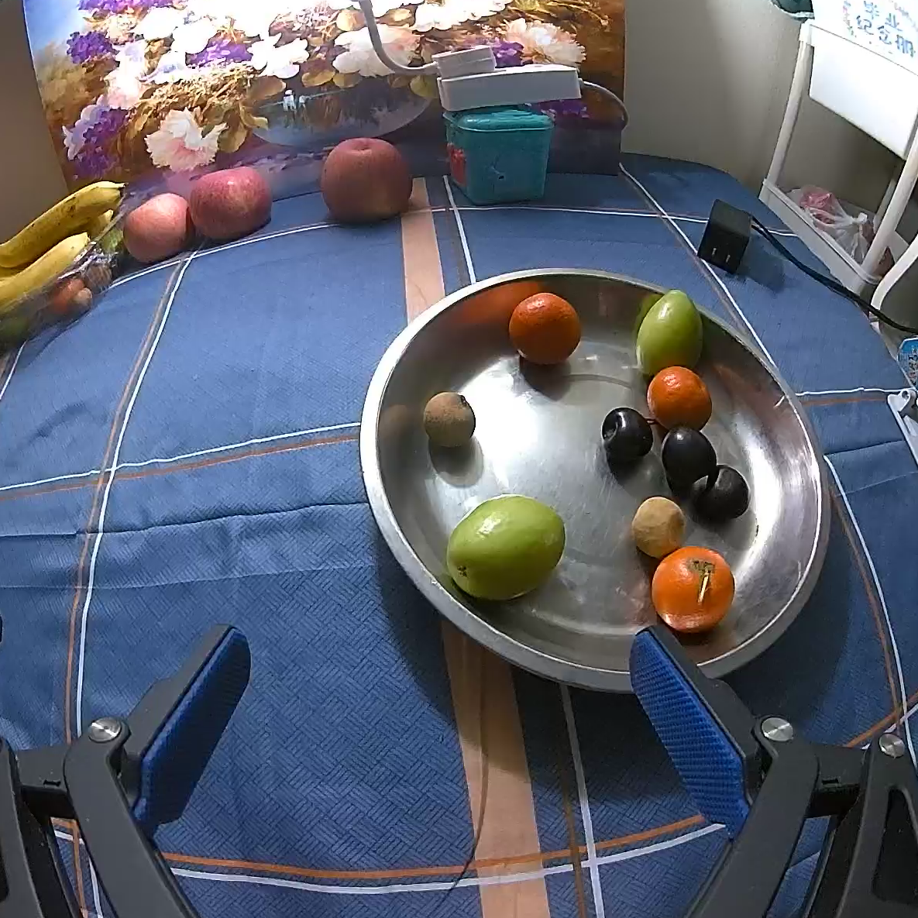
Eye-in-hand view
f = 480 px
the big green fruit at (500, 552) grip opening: 4.6 centimetres.
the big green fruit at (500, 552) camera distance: 16.7 centimetres.
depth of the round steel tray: 23.6 centimetres.
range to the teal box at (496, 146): 30.5 centimetres.
